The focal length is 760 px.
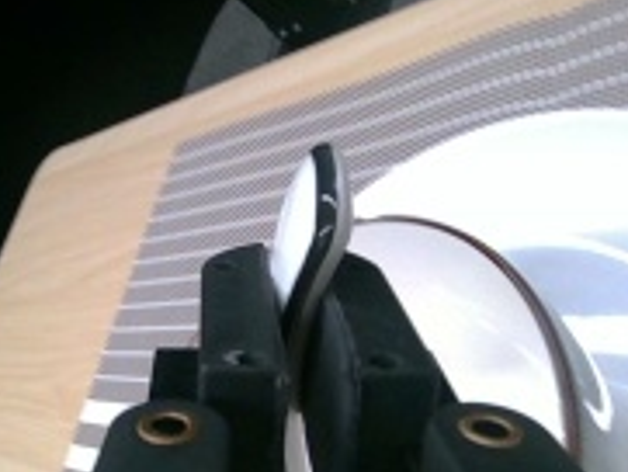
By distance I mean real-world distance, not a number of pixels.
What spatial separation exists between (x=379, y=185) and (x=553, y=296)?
72mm

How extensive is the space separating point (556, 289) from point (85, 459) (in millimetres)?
230

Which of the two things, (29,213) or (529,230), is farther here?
(29,213)

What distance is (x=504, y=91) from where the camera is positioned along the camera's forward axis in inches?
10.93

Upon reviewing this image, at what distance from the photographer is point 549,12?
0.932 feet

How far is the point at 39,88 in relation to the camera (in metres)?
1.178

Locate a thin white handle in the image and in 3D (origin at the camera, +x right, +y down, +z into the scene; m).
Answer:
[314,251], at (0.000, 0.002, 0.092)

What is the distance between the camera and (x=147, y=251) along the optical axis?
39.2 cm

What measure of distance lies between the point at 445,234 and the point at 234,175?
0.212 meters

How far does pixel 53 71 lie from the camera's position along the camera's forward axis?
1.198m

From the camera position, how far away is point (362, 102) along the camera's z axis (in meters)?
0.330

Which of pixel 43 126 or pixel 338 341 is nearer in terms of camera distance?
pixel 338 341

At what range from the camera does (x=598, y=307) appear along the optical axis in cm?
21.2

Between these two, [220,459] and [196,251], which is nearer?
[220,459]

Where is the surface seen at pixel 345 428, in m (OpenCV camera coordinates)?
(0.003, 0.019, 0.076)

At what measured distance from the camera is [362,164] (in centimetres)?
31.0

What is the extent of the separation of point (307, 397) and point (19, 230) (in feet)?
1.606

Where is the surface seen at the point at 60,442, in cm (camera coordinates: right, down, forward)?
(-12.7, 10.3, 36.2)
